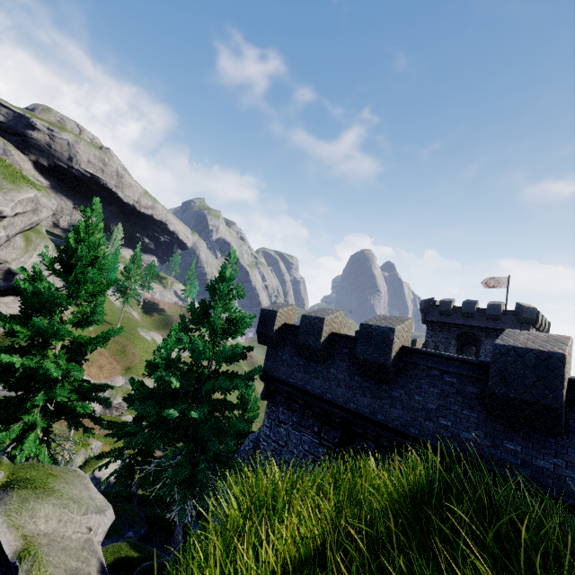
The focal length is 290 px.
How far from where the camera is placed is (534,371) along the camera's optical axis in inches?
260

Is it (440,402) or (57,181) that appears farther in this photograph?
(57,181)

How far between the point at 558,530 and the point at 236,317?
13.3 metres

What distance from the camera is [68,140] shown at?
2518 inches

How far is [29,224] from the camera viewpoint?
37.3m

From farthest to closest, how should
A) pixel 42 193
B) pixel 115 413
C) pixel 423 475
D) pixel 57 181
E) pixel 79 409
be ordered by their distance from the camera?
pixel 57 181 → pixel 42 193 → pixel 115 413 → pixel 79 409 → pixel 423 475

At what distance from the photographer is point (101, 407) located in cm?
3553

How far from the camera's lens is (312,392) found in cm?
1171

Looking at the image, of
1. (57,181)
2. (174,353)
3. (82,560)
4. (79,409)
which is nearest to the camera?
(82,560)

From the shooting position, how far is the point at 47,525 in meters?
3.74

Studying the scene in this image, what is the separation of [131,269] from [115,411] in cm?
2801

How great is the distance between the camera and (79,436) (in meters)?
27.6

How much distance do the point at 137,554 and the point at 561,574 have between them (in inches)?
341

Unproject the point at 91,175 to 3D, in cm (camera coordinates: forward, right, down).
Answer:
(6812, -4652, -2650)

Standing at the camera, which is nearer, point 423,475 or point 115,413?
point 423,475

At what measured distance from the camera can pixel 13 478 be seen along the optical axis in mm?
4371

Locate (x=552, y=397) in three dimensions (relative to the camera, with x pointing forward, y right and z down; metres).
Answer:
(6.29, 5.78, 2.41)

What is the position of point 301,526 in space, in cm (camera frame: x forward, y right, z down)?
(297, 14, 247)

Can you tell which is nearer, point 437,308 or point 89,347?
point 89,347

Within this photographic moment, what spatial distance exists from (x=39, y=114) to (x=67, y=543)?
327 ft

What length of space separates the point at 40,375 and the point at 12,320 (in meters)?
2.25

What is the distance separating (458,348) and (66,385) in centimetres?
3843

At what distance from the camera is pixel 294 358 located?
12953 mm
